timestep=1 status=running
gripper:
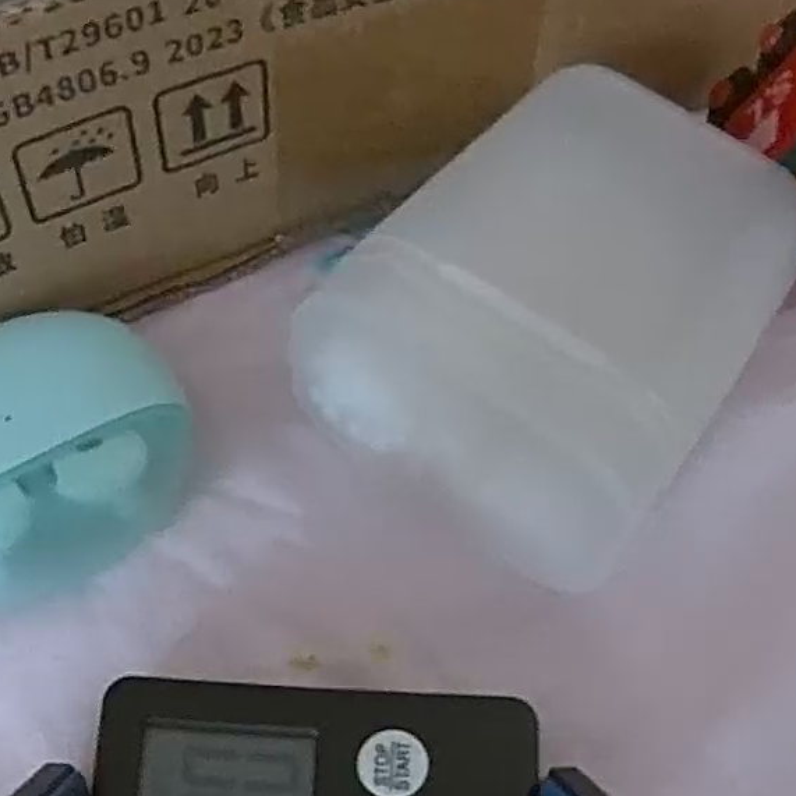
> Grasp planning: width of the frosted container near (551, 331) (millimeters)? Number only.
60
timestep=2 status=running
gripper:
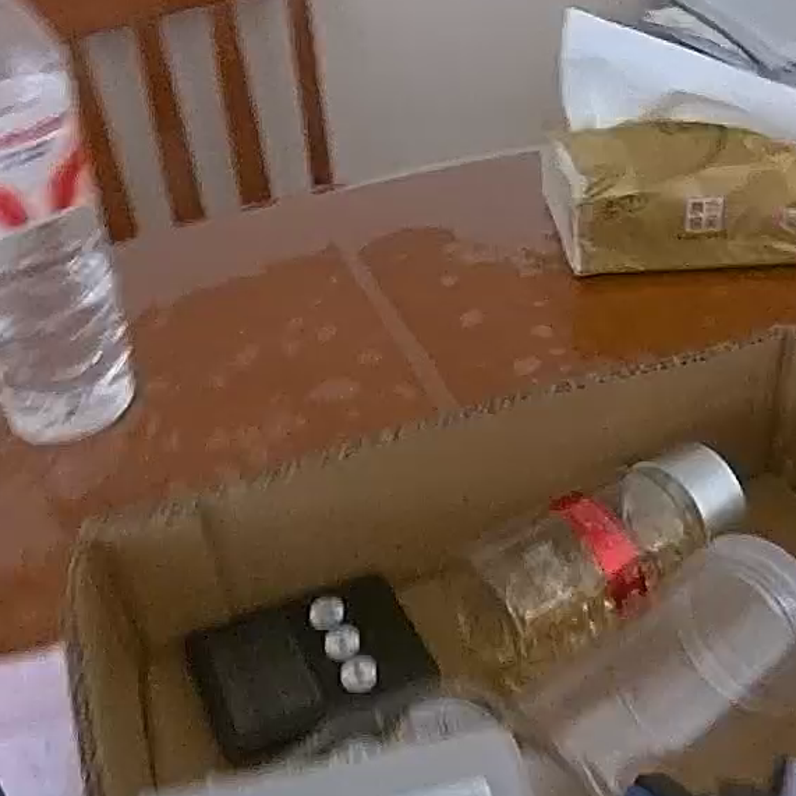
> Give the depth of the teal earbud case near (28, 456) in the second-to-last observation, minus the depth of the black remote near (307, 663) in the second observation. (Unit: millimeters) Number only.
-148
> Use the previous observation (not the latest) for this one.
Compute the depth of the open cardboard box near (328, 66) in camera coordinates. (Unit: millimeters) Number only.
162
